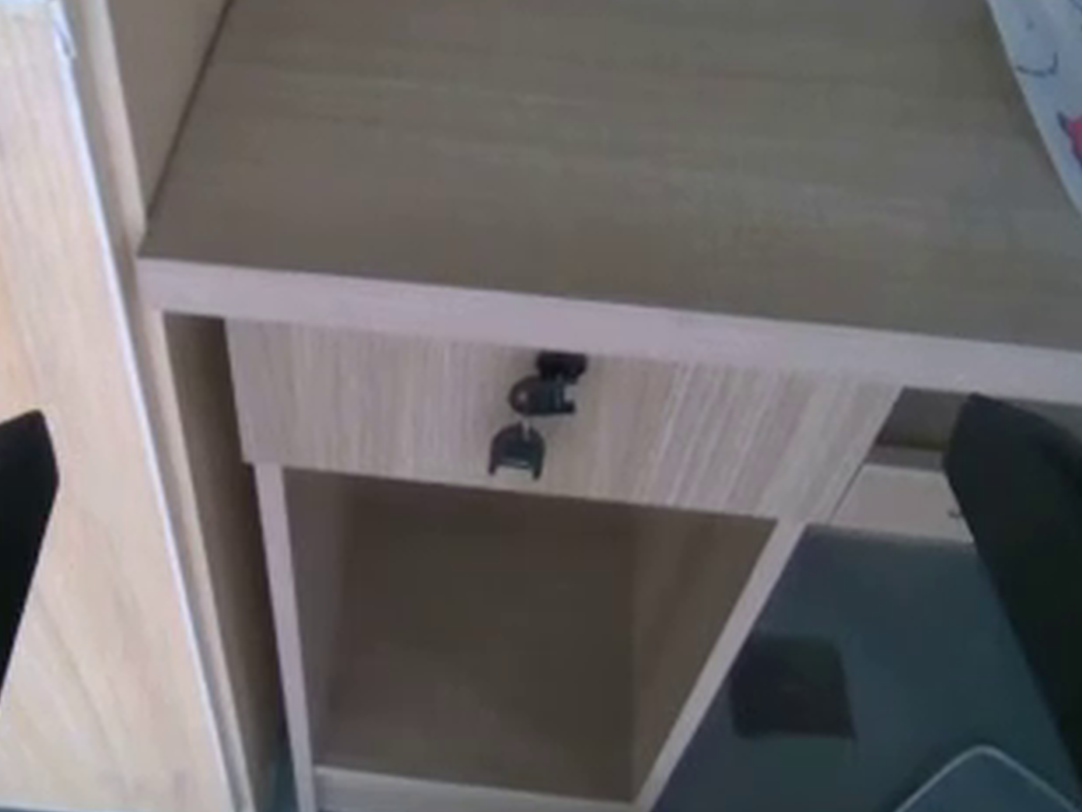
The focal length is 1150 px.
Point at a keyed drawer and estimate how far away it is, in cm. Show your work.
Pixel: (712, 439)
Edges: (240, 391), (864, 453)
Size in the image = √((864 − 240)² + (453 − 391)²) = 627 px
Actual size ≈ 28.7 cm
Depth = focal length × actual size / size in the image = 1150 × 28.7 / 627 = 52.6 cm
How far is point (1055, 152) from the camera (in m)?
0.49
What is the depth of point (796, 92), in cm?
53.5
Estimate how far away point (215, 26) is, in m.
0.55
